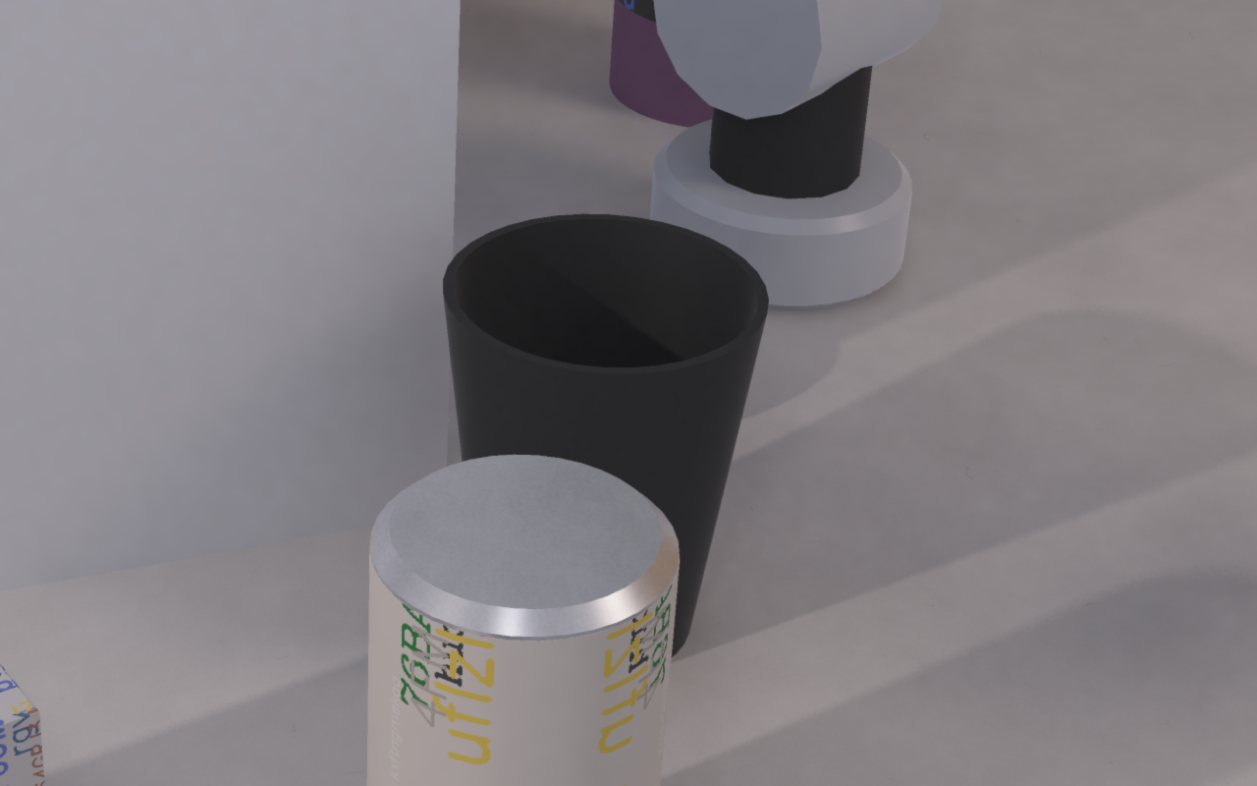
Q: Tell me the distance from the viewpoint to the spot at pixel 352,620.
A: 73.0 cm
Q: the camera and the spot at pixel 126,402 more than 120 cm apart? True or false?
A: false
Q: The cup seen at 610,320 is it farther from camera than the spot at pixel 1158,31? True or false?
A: false
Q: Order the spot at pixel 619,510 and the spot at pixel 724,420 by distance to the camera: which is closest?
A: the spot at pixel 619,510
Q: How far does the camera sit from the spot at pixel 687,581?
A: 70.8 cm
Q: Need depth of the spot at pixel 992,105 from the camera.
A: 104.9 cm
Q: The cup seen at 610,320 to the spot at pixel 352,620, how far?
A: 11.0 cm
